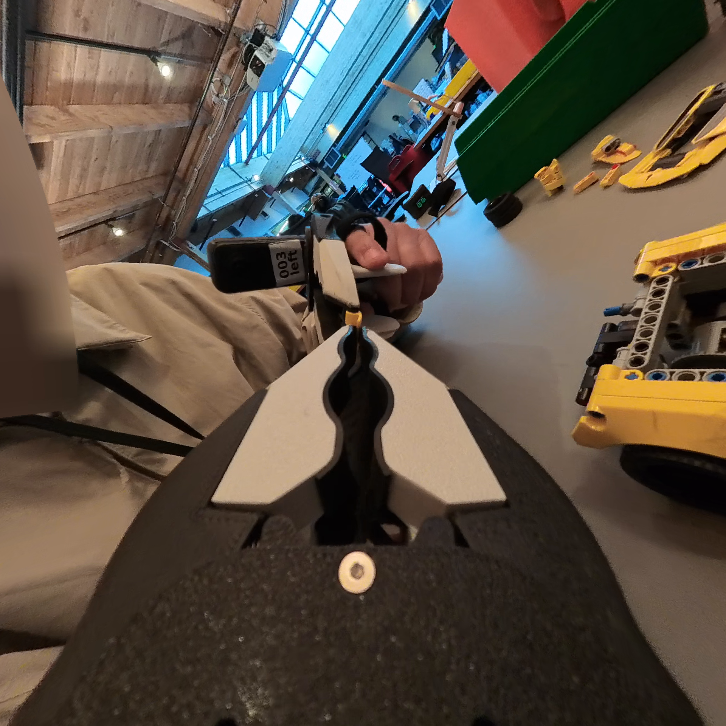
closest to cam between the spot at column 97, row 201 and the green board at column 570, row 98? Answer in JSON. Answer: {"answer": "green board at column 570, row 98"}
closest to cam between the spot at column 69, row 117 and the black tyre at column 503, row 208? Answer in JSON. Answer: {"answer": "black tyre at column 503, row 208"}
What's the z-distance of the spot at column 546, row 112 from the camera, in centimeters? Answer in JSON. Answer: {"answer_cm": 40.8}
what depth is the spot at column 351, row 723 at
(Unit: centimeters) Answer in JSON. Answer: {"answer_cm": 3.6}
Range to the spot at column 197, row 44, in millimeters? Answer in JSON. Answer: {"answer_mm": 3783}
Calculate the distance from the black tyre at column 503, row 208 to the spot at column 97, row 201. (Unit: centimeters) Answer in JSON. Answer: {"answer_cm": 539.9}
